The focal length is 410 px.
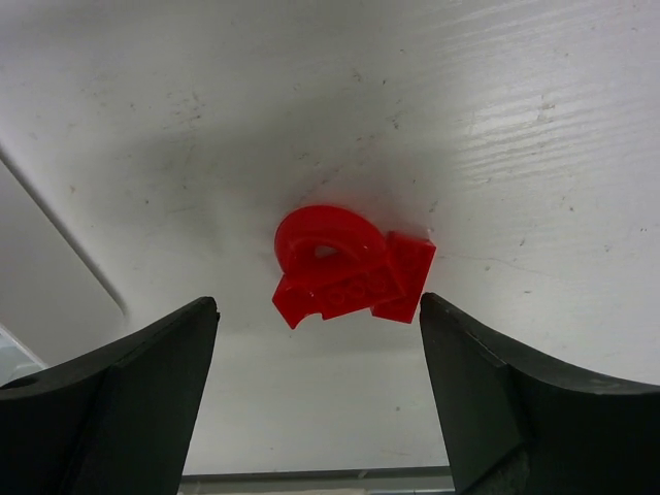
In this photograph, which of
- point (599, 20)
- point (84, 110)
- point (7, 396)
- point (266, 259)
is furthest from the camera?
point (266, 259)

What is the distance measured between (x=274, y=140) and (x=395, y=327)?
0.10 m

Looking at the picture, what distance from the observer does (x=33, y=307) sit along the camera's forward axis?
0.15 m

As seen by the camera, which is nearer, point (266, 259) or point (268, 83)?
point (268, 83)

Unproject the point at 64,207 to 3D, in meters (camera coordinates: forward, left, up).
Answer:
(0.157, 0.104, 0.017)

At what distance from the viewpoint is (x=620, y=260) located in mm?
153

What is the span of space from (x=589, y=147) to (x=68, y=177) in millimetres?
179

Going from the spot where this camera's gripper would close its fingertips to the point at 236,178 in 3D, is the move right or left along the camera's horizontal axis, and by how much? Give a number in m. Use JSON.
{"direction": "left", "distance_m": 0.028}

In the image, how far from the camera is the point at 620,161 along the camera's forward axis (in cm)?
12.9

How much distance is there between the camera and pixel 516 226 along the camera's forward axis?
14.7 cm

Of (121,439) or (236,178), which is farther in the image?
(236,178)

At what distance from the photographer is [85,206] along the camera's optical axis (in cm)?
15.6

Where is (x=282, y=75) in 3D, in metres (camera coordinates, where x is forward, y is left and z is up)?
(0.121, 0.015, 0.052)

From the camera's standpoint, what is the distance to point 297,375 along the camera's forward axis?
8.54 inches

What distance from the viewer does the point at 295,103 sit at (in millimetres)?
126

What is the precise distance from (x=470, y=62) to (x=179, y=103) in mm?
89

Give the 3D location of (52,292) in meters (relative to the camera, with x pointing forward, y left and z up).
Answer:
(0.154, 0.107, -0.016)

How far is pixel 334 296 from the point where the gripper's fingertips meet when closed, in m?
0.007

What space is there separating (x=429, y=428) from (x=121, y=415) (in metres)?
0.20

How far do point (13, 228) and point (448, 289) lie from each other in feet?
0.54

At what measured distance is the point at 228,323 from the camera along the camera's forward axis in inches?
7.62

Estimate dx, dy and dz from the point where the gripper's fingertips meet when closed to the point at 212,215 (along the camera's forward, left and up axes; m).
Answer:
(0.005, 0.040, 0.033)

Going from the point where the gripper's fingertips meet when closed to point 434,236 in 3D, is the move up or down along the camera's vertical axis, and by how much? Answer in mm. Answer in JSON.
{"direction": "up", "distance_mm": 24}

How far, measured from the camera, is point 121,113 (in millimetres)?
132

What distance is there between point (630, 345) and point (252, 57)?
19.7cm

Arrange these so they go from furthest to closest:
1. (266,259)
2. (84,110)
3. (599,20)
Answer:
(266,259) > (84,110) > (599,20)

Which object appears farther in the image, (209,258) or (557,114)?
(209,258)
